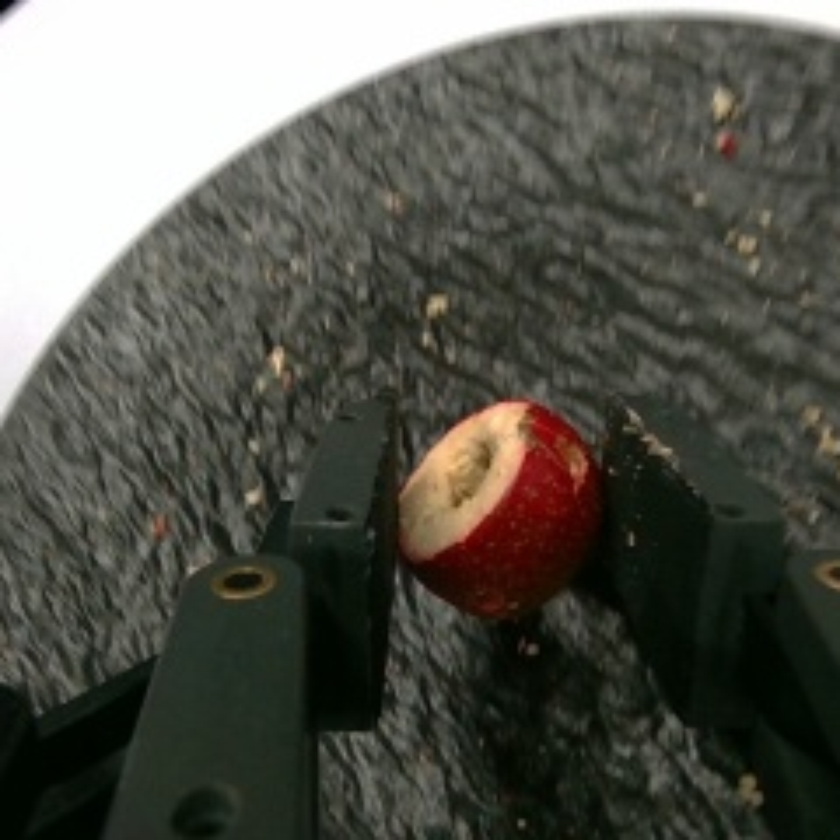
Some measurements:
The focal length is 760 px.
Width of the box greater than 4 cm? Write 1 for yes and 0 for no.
Not in this picture.

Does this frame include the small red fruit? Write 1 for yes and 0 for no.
1

